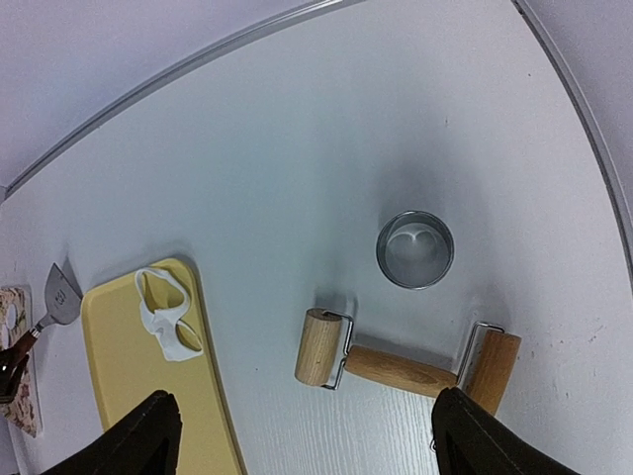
Measured from the fingertips, the yellow board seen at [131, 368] is 37.0 cm away.
